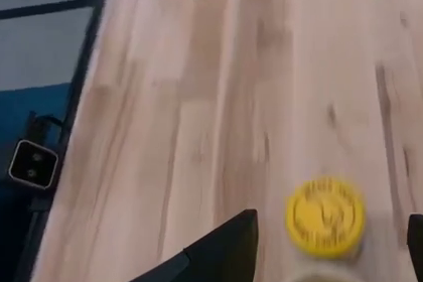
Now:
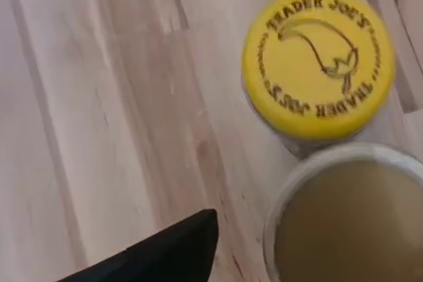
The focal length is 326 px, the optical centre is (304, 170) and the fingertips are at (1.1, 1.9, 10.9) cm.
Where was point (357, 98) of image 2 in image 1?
[337, 238]
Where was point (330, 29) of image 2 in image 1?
[332, 201]
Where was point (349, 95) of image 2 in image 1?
[334, 236]
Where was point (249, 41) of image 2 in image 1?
[291, 197]
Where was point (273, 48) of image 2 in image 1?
[302, 204]
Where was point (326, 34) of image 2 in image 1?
[330, 203]
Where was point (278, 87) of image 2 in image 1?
[299, 223]
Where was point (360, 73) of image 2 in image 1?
[342, 225]
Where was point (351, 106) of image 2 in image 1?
[334, 242]
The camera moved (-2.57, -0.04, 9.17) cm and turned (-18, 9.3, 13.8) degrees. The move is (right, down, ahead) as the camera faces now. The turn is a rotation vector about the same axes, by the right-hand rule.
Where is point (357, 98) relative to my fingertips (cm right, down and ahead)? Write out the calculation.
In image 1: (337, 238)
Lens distortion: small
Without the rotation = (337, 238) rotated by (18, -9.3, -13.8) degrees = (287, 132)
Disparity in x = 287 - 357 = -70 px
Pixels from centre = 287 - 304 = -17 px
Depth = (focal length * move right - pixels from centre * move ahead) / disparity = (326 * (-2.57) - (-17) * 9.17) / (-70) = (-837.82 - (-155.89)) / (-70) = -681.93 / (-70) = 9.7 cm
Right of the camera = (x - centre x) * depth / focal length = (357 - 304) * 9.7 / 326 = 1.6 cm
Down from the camera = (y - centre y) * depth / focal length = (98 - 170) * 9.7 / 326 = -2.1 cm
Offset = (right, down, depth) - fingertips = (1.6, -2.1, 9.7) - (1.1, 1.9, 10.9) = (0.5, -4.0, -1.2) cm
Would the fingertips close on that exact spot? no
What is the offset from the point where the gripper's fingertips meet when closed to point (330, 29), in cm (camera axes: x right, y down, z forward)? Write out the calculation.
In image 1: (332, 201)
Lens distortion: small
Without the rotation = (332, 201) rotated by (18, -9.3, -13.8) degrees = (273, 97)
Disparity in y = 97 - 29 = 68 px
Pixels from centre = 97 - 170 = -73 px
Depth = (focal length * move down - pixels from centre * move ahead) / disparity = (326 * (-0.04) - (-73) * 9.17) / 68 = (-13.04 - (-669.41)) / 68 = 656.37 / 68 = 9.7 cm
Right of the camera = (x - centre x) * depth / focal length = (330 - 304) * 9.7 / 326 = 0.8 cm
Down from the camera = (y - centre y) * depth / focal length = (29 - 170) * 9.7 / 326 = -4.2 cm
Offset = (right, down, depth) - fingertips = (0.8, -4.2, 9.7) - (1.1, 1.9, 10.9) = (-0.3, -6.1, -1.2) cm
Would the fingertips close on that exact spot? no
